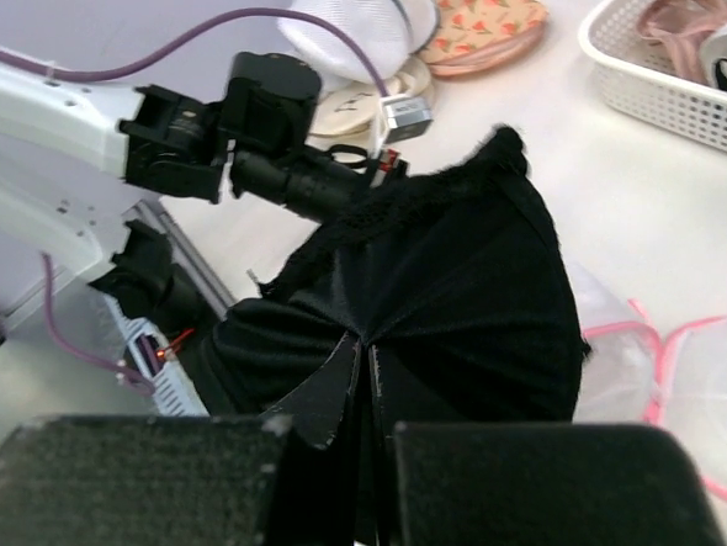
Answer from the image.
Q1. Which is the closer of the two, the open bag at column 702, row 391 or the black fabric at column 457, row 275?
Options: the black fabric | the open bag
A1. the black fabric

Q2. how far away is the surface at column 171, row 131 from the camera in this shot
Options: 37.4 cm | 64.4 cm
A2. 37.4 cm

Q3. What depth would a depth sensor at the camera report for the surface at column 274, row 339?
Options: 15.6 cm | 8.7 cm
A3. 15.6 cm

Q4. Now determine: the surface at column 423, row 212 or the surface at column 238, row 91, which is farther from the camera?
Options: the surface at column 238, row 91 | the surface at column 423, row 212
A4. the surface at column 238, row 91

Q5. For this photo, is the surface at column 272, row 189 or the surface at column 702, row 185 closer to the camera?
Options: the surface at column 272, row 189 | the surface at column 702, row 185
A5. the surface at column 272, row 189

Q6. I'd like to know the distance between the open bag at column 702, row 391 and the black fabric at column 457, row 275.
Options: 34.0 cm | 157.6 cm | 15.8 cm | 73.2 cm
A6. 34.0 cm

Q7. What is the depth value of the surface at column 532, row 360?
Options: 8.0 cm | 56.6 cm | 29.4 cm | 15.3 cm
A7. 15.3 cm

